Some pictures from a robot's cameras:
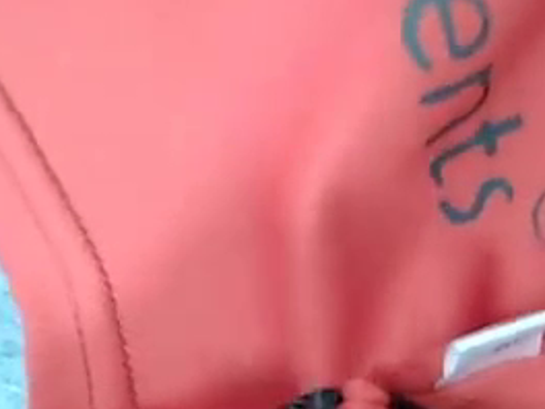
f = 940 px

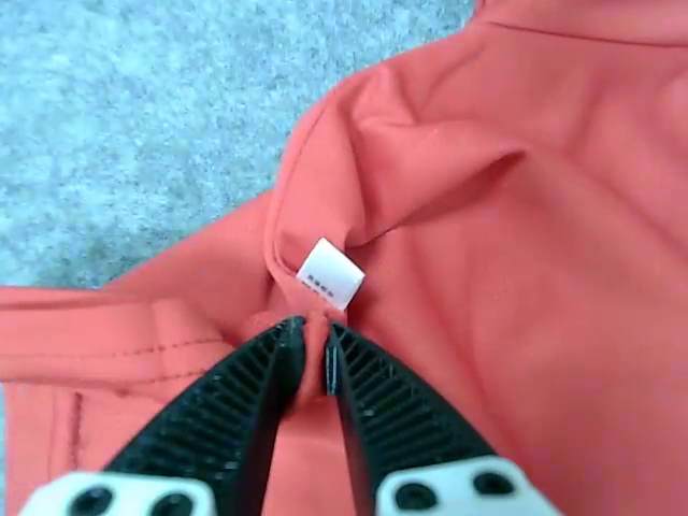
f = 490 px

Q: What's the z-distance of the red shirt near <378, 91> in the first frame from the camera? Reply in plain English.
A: That's 5.5 in.
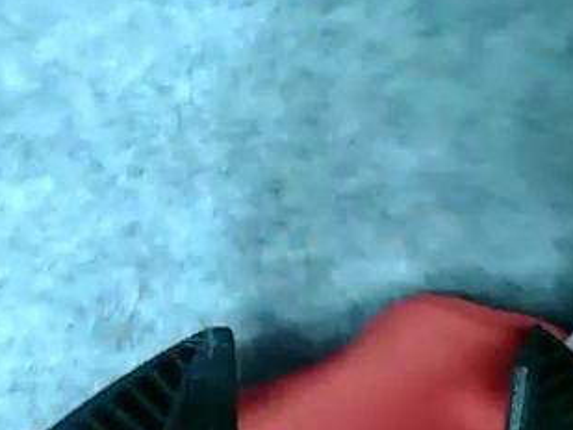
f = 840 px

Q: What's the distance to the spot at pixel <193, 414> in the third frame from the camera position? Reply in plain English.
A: Close to 4.7 in.
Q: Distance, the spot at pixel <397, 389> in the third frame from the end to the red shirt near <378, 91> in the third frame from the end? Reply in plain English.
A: Around 1.9 in, point to point.
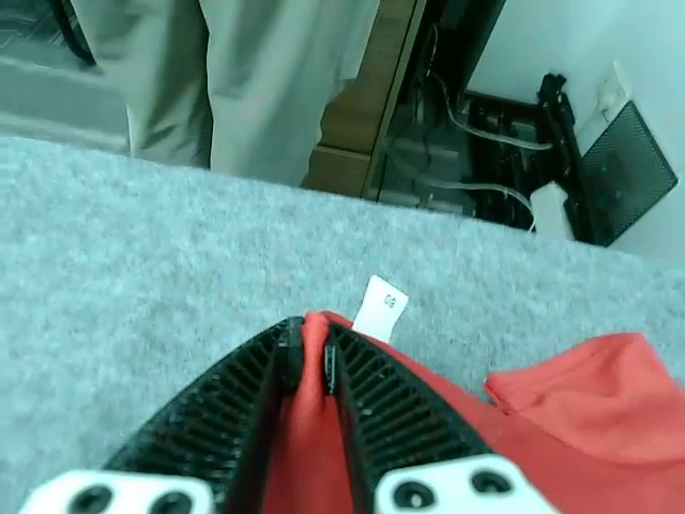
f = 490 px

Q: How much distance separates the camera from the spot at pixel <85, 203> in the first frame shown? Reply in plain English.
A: 6.1 in or so.
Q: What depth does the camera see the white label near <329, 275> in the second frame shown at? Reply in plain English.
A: That's 5.2 in.
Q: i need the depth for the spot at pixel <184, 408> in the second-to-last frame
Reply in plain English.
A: Approximately 4.6 in.
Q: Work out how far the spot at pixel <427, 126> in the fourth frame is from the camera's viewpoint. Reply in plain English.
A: It's roughly 50.1 in from the lens.
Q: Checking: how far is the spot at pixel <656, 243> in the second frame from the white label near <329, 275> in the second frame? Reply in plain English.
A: Looks like 3.7 in.
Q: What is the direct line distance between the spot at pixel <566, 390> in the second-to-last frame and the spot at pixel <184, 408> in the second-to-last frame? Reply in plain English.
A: 2.0 in or so.
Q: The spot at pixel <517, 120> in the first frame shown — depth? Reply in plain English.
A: It's about 5.6 in away.
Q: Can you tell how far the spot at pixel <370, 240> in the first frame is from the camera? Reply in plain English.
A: Close to 5.9 in.
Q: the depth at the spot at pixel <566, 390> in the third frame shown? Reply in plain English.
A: I'd say 4.4 in.
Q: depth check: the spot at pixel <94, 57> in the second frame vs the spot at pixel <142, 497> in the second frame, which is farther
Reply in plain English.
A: The spot at pixel <94, 57> in the second frame.
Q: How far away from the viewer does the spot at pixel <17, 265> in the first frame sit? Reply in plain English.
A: The camera is 6.4 in from the spot at pixel <17, 265> in the first frame.
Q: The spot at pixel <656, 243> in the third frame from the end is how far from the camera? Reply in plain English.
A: It's about 5.5 in away.
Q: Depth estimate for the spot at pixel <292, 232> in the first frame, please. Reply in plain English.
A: About 5.9 in.
